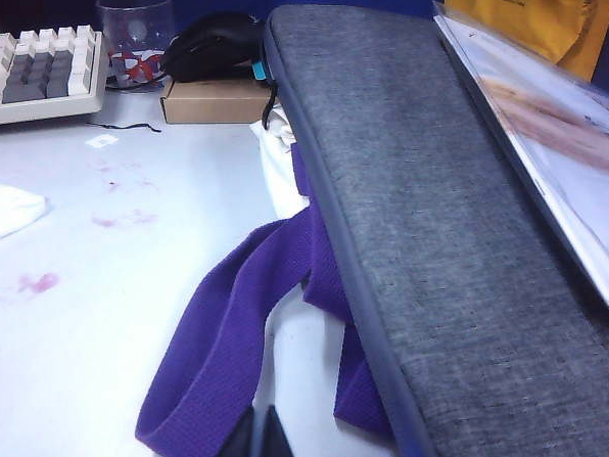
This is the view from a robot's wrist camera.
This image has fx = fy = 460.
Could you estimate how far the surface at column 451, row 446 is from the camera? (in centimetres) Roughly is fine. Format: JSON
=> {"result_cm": 14}
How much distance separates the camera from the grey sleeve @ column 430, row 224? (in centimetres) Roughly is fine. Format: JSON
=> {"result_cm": 22}
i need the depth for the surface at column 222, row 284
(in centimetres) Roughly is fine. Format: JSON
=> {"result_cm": 29}
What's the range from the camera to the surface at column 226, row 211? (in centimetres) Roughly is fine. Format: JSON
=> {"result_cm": 37}
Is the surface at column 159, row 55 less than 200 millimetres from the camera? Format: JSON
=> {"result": false}
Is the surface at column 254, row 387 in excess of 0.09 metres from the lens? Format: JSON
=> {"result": true}
